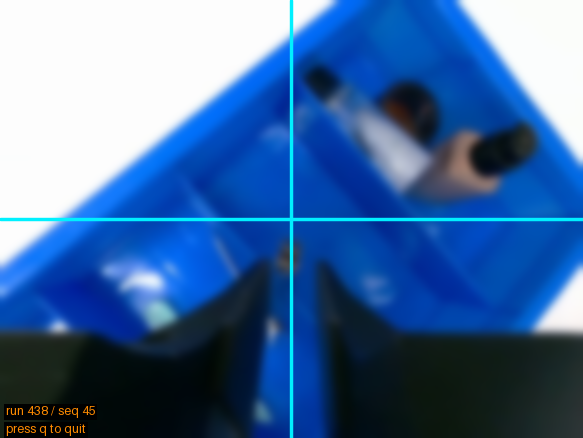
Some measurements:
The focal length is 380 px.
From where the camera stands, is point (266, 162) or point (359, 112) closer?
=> point (359, 112)
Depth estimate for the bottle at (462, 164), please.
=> 21.3 cm
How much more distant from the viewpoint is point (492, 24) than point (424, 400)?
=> 28.1 cm
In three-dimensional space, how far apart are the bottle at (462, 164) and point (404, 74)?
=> 8.3 cm
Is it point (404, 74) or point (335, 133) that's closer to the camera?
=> point (335, 133)
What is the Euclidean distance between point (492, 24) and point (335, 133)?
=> 21.1 cm
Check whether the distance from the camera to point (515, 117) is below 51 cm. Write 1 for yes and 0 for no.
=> 1
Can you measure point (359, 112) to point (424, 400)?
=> 20.6 cm
